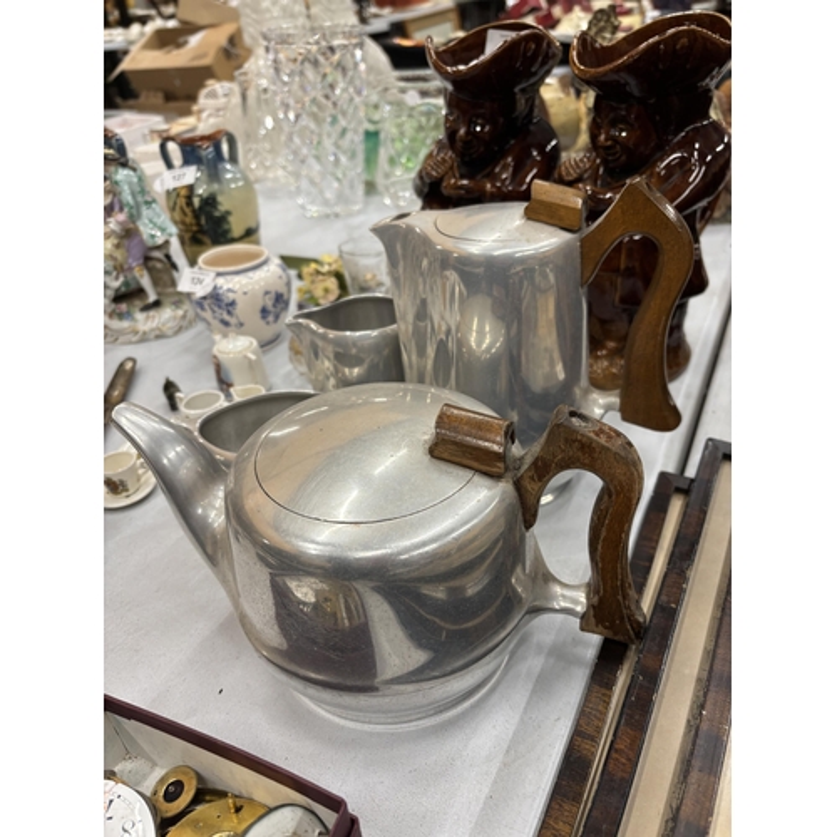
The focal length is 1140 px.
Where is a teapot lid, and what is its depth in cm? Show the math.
Position in the image: (360, 454)
Endpoints: (255, 469), (489, 410)
Apparent size = √((489 − 255)² + (469 − 410)²) = 241 px
Real size ≈ 11.8 cm
Depth = focal length × real size / apparent size = 1140 × 11.8 / 241 = 55.8 cm
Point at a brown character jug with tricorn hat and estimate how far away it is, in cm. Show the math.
Position in the image: (653, 149)
Endpoints: (616, 387), (667, 15)
Apparent size = √((667 − 616)² + (387 − 15)²) = 375 px
Real size ≈ 24.0 cm
Depth = focal length × real size / apparent size = 1140 × 24.0 / 375 = 73.0 cm
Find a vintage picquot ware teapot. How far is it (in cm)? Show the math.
Position in the image: (394, 538)
Endpoints: (178, 518), (625, 558)
Apparent size = √((625 − 178)² + (558 − 518)²) = 449 px
Real size ≈ 21.9 cm
Depth = focal length × real size / apparent size = 1140 × 21.9 / 449 = 55.6 cm
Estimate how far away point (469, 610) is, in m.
0.553
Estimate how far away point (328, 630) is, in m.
0.545
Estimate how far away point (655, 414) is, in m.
0.672
